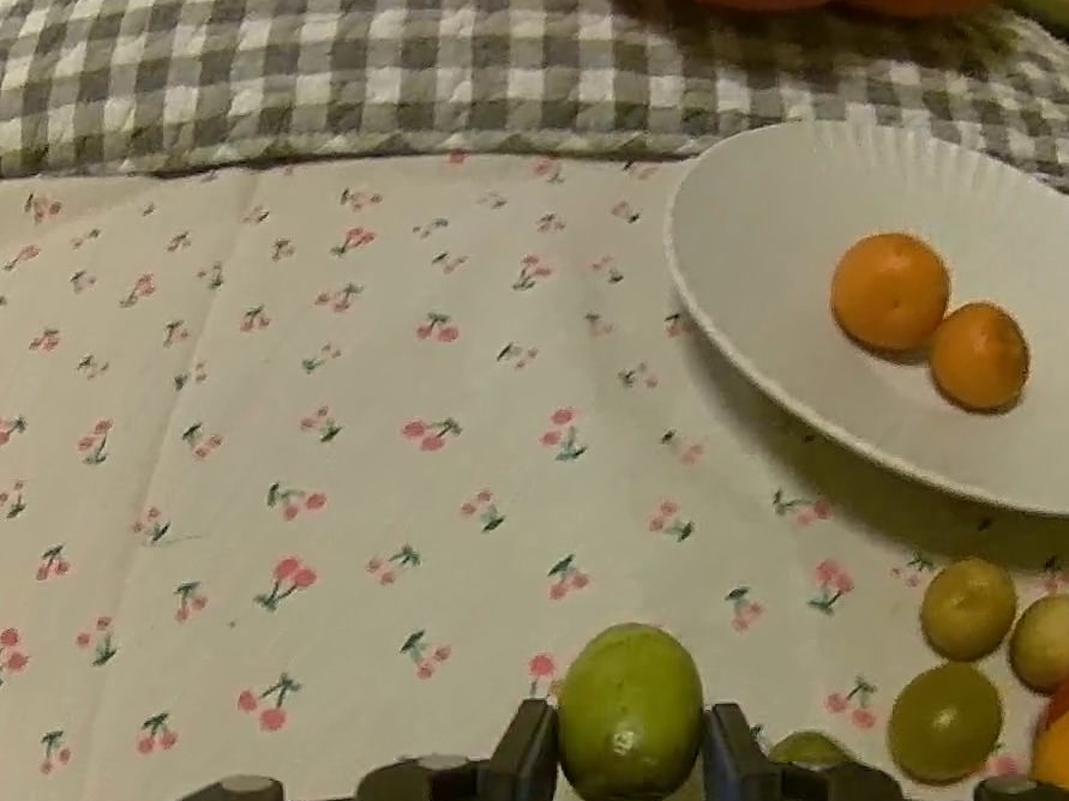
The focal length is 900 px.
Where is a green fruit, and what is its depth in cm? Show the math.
Location: (629, 717)
Edge pixels: (558, 717), (702, 717)
Size in the image = 702 - 558 = 144 px
True size ≈ 2.4 cm
Depth = focal length × true size / size in the image = 900 × 2.4 / 144 = 15.0 cm
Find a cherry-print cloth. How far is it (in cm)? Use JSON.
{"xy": [224, 451], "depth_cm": 25.6}
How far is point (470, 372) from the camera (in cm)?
28.5
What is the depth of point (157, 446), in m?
0.253
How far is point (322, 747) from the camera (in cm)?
20.5
